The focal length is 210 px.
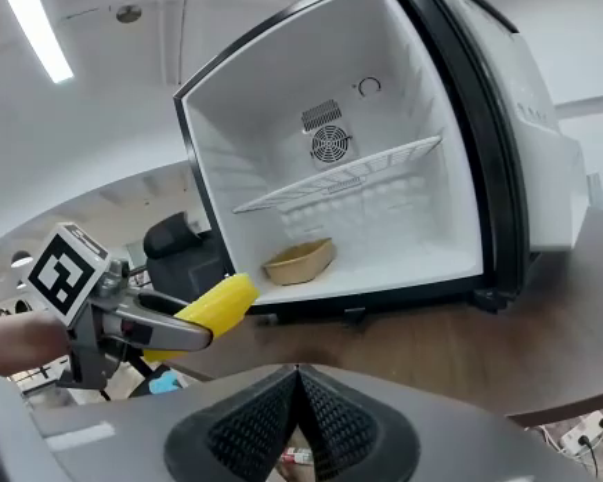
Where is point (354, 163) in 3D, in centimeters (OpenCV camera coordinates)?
(7.8, -11.4, 29.5)

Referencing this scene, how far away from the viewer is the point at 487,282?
216mm

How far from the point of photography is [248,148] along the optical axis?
48.5 centimetres

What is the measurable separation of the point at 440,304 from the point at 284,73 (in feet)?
1.628

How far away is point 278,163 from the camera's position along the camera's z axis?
521mm

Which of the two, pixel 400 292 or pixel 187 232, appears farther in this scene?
pixel 187 232

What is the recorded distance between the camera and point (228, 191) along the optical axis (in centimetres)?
39.9

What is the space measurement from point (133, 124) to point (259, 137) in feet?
10.072

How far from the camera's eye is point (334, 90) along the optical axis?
1.405 feet

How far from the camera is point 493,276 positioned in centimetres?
20.6

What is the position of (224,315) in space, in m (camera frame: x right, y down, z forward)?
(-0.082, 0.079, 0.205)

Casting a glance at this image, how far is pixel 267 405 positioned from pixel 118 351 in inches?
7.60

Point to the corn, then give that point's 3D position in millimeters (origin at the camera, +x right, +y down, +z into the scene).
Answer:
[215, 305], at (-91, 68, 204)

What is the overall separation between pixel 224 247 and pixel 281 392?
0.324 metres

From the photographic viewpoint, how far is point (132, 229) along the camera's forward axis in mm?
2859

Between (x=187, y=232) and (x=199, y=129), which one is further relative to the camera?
(x=187, y=232)

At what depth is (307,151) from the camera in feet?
1.590

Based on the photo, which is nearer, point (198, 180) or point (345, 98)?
point (198, 180)
